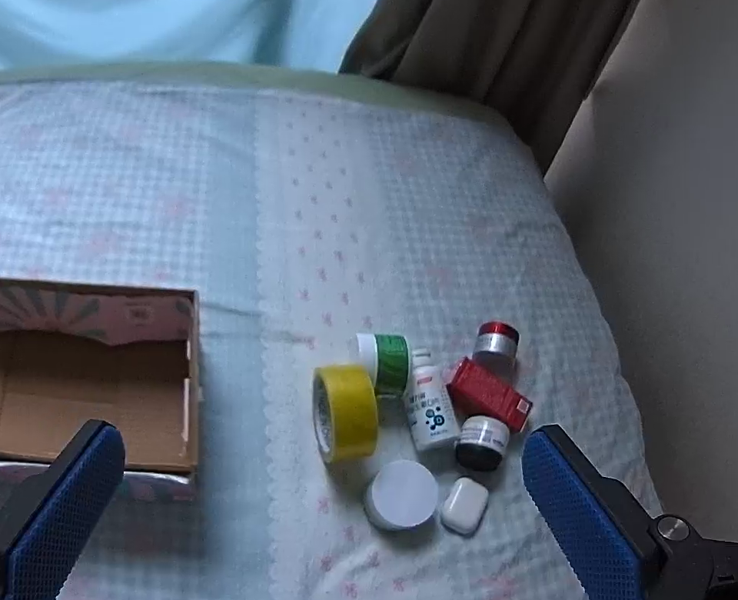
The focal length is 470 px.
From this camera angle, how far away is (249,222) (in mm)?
566

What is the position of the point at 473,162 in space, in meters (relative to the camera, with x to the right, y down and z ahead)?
(0.174, -0.223, 0.741)

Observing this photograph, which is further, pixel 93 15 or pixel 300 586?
pixel 93 15

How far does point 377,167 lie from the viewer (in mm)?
675

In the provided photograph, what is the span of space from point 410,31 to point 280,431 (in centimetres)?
69.4

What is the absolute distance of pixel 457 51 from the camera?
30.93 inches

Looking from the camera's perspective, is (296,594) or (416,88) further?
(416,88)

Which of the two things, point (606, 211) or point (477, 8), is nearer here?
point (477, 8)

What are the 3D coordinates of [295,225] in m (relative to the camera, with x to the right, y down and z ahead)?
(-0.091, -0.093, 0.584)

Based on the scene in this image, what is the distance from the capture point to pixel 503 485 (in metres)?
0.478

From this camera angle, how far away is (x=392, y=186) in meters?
0.663

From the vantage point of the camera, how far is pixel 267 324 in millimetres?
508

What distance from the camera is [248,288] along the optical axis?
0.520 m

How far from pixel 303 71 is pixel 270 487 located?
672 millimetres

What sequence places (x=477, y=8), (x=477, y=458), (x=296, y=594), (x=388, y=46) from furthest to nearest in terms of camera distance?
(x=388, y=46), (x=477, y=8), (x=477, y=458), (x=296, y=594)

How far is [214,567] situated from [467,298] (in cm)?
42.5

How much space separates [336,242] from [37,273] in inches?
14.53

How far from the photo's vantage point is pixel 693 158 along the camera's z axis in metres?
0.614

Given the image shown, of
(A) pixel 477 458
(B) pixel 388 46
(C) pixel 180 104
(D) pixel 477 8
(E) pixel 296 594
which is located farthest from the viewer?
(B) pixel 388 46

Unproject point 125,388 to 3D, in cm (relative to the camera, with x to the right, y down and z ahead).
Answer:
(-24.0, 9.0, 42.1)

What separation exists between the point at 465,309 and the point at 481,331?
4.6cm

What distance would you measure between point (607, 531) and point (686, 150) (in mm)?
785

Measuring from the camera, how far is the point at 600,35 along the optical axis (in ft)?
2.300
